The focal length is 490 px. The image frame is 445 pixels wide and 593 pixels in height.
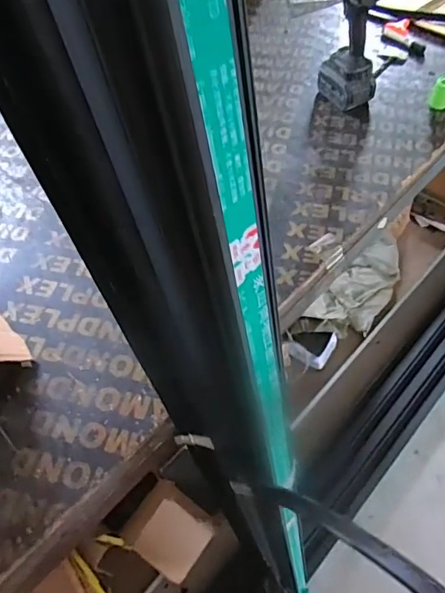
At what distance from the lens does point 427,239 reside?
1.739 m

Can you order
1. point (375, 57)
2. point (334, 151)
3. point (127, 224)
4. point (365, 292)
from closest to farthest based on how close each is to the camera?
point (127, 224)
point (334, 151)
point (375, 57)
point (365, 292)

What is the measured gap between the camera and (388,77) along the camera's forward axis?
3.714ft

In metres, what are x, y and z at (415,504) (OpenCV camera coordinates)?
(0.540, 0.581, 1.355)

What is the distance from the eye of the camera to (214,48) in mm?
173

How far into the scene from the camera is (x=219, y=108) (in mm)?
189

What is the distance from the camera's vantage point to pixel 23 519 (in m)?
0.617

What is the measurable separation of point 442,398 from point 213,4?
1.581 m

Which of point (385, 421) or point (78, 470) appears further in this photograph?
point (385, 421)

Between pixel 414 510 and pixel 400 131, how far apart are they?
3.333ft

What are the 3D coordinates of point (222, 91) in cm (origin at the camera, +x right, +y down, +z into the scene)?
(0.0, -7.9, 18.6)

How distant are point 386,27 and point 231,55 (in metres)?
1.288

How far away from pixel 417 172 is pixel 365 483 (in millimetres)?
911

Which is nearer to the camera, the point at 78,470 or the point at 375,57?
the point at 78,470

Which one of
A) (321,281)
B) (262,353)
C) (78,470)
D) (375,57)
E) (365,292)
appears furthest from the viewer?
(365,292)

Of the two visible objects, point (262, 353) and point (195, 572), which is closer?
point (262, 353)

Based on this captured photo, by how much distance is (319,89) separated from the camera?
1095 mm

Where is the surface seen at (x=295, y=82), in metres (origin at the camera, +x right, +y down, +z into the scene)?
(0.173, -0.507, 1.136)

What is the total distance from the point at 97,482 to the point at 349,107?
0.877 metres

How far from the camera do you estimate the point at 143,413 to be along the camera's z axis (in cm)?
68.3

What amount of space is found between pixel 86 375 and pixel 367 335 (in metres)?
1.017

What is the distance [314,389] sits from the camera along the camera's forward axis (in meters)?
1.421

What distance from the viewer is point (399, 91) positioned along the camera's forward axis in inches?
43.09
